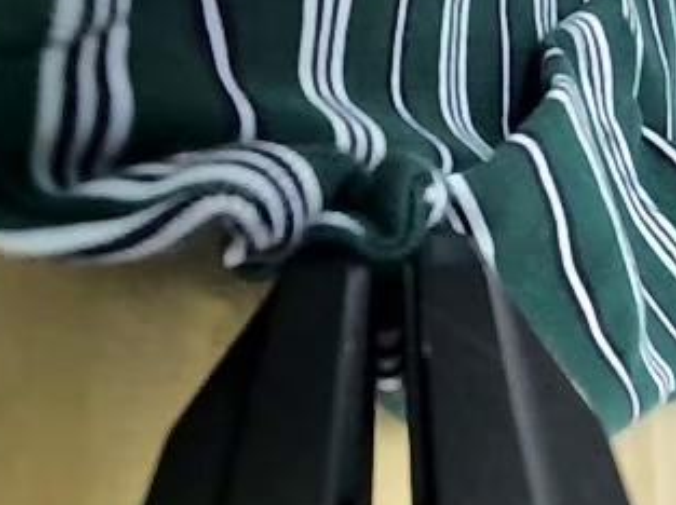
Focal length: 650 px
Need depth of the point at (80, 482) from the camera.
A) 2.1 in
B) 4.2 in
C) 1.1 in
B

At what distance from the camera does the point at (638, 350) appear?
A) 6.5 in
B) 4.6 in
A

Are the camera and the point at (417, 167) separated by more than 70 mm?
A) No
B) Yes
B

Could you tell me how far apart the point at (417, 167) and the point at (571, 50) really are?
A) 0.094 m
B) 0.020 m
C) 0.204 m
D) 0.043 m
A

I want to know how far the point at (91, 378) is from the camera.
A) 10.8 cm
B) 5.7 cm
A

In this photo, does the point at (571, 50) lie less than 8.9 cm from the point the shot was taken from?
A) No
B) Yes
A

